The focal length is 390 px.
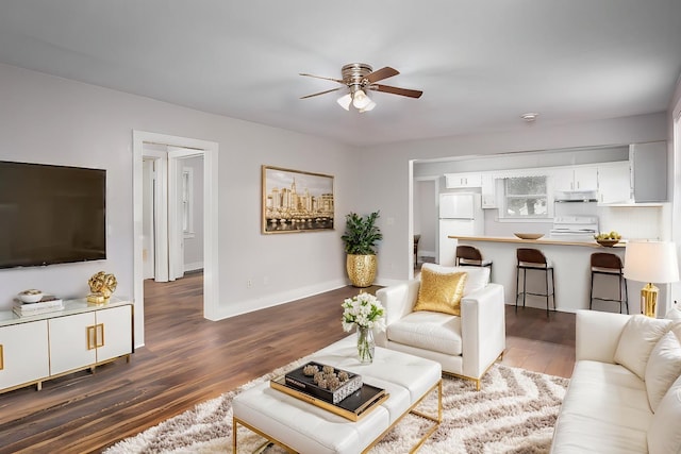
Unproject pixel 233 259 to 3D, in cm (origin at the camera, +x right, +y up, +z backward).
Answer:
(-137, -42, -506)

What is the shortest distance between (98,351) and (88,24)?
8.15 ft

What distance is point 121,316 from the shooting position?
3.44 m

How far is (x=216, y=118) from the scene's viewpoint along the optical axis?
4.82m

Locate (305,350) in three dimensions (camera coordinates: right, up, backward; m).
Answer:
(-0.33, -1.18, -3.79)

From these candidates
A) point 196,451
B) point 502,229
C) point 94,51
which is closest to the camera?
point 196,451

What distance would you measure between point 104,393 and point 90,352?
18.7 inches

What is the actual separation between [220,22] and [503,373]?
3.29 meters

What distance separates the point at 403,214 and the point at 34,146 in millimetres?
5053

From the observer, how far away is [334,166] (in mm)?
6684

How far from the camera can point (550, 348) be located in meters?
3.84

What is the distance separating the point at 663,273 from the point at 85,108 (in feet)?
16.0

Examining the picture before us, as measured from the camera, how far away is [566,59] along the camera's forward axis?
3039mm

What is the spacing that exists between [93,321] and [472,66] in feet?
12.3

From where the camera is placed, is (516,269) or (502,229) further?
(502,229)

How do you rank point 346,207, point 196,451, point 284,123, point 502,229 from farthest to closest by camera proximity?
point 502,229
point 346,207
point 284,123
point 196,451

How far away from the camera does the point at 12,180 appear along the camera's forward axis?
310 centimetres

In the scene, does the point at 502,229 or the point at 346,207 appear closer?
the point at 346,207

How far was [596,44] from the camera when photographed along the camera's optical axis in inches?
109

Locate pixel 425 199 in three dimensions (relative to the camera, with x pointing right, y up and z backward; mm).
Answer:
(2298, 752, -10719)

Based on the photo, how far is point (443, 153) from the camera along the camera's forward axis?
6.25 metres

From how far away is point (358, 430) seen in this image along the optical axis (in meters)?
1.74

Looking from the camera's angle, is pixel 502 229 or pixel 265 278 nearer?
pixel 265 278
